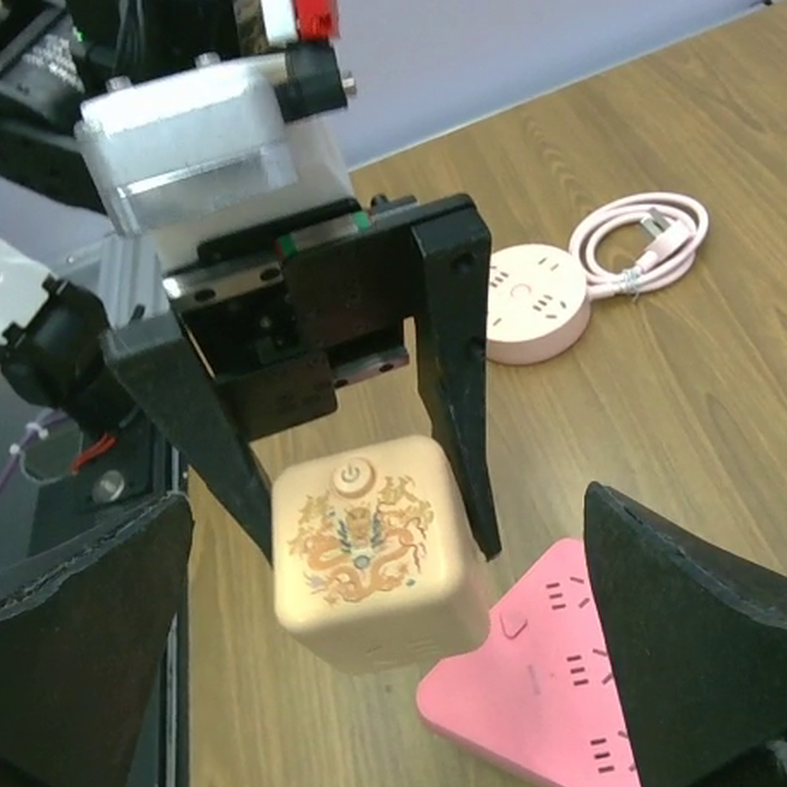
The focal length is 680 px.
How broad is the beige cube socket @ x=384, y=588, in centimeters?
5.9 centimeters
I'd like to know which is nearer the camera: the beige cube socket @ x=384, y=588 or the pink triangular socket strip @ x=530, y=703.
The beige cube socket
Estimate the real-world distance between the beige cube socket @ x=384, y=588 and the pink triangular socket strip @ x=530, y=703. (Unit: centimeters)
20.0 centimeters
